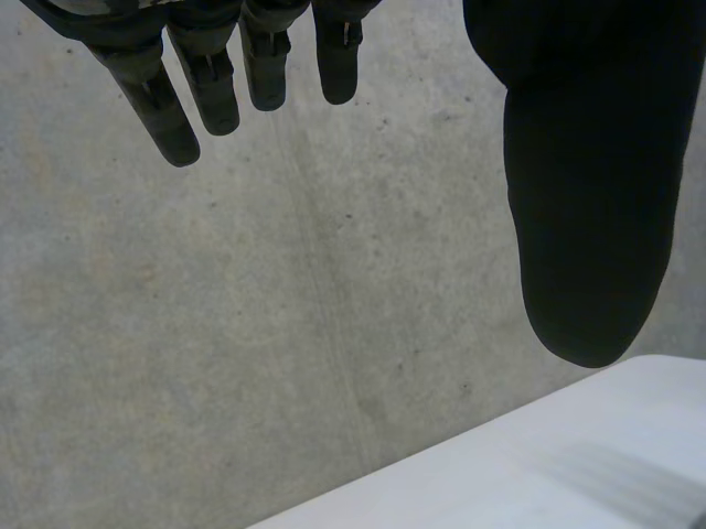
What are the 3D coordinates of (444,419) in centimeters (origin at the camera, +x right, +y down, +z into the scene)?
(16.1, 27.0, 77.1)

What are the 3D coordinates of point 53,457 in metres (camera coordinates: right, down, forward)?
(-0.409, 0.259, 0.584)

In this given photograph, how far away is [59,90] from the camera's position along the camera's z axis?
23.93 inches

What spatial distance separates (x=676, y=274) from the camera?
0.97 m

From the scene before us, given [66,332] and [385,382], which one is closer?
[66,332]

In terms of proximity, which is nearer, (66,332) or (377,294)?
(66,332)

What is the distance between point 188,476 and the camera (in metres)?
0.64

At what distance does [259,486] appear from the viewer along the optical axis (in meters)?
0.67

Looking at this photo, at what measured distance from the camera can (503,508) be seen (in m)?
0.55

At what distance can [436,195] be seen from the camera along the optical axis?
0.79 m

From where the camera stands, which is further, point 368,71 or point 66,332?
point 368,71

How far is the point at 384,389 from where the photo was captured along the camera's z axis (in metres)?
0.74

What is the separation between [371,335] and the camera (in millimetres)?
737

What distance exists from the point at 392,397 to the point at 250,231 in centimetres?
36.5

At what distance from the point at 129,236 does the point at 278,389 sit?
32.1 centimetres

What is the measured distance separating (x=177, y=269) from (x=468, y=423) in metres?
0.57

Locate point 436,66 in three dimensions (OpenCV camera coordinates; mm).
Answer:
(153, -377, 804)

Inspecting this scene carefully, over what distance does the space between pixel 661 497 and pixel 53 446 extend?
30.42 inches

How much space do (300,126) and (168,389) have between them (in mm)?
462

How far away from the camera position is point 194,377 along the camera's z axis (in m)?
0.65

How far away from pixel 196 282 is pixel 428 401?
44.1 centimetres
